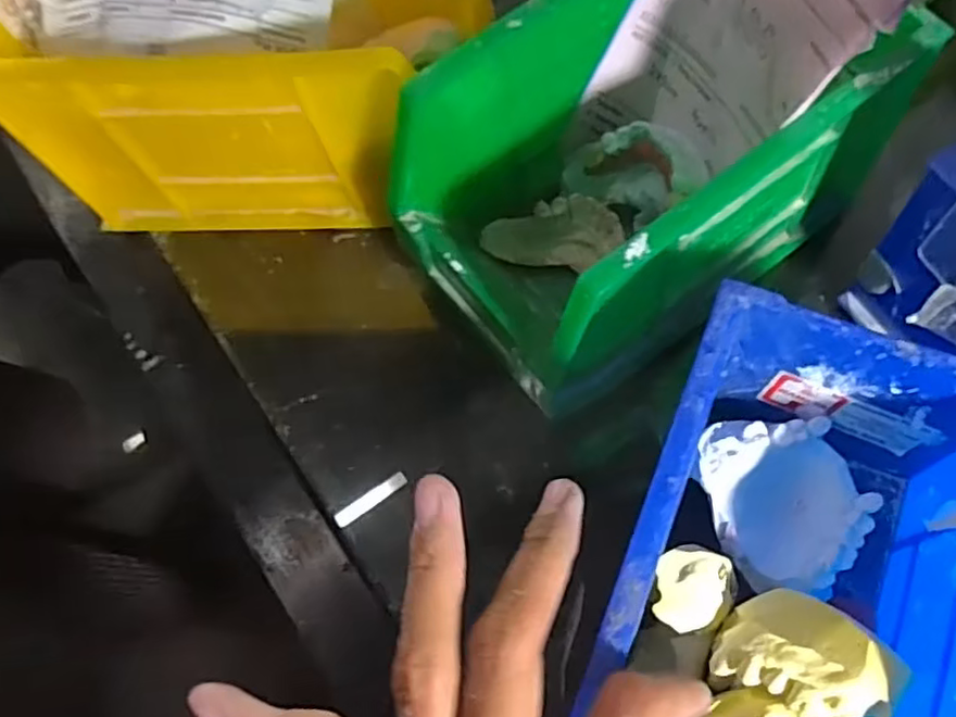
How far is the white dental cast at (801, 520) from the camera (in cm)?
24.5
